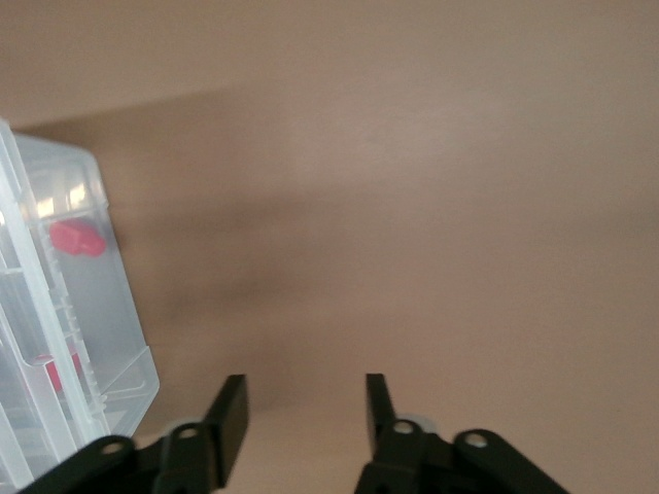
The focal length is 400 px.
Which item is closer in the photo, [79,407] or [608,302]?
[79,407]

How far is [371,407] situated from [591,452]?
22.50 inches

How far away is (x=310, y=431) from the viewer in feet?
1.781

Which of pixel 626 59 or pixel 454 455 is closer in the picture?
pixel 454 455

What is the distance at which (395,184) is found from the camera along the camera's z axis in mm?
474

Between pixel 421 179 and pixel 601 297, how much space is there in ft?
0.897

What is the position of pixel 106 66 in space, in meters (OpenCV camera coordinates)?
(-0.259, -0.209, 0.453)

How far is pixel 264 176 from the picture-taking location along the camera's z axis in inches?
18.74

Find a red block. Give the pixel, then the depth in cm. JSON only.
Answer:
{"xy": [77, 240], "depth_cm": 45.0}

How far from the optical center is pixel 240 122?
1.521 feet

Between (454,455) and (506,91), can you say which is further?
(506,91)

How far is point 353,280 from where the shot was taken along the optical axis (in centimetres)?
50.0

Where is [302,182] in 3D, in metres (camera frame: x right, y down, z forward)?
(-0.036, -0.079, 0.476)

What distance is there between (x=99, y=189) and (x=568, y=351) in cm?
62.1

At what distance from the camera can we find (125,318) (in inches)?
19.71

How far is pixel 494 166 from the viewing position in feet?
1.526

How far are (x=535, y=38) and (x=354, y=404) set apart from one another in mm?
493

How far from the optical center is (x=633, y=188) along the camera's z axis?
46.6 cm
